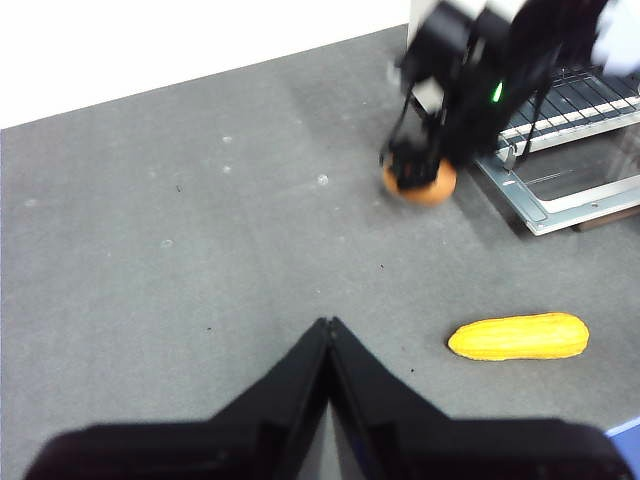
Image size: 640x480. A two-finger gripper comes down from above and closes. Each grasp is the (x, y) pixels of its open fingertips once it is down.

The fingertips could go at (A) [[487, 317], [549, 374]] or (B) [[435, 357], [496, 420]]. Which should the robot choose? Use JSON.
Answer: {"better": "A", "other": "misses"}

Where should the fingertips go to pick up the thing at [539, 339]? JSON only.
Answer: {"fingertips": [[506, 306], [537, 383]]}

